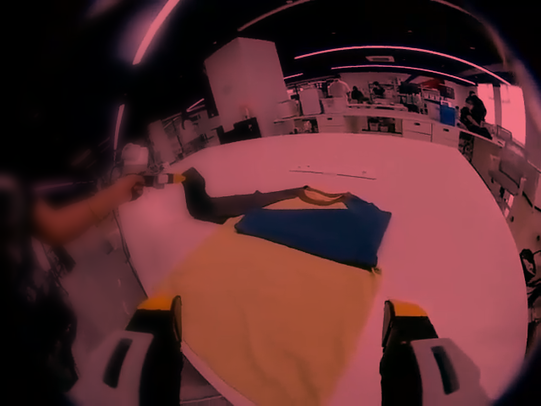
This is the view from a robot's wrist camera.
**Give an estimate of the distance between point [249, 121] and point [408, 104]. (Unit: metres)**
4.82

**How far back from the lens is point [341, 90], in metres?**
3.37

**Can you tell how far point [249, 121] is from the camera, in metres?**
2.52

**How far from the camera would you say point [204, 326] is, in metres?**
0.22

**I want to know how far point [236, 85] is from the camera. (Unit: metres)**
2.36

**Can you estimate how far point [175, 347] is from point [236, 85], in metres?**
3.35

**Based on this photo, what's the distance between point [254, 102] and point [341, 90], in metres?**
2.49

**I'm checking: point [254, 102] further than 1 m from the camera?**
Yep.

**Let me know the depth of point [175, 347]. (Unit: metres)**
0.06

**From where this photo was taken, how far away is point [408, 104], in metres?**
3.46

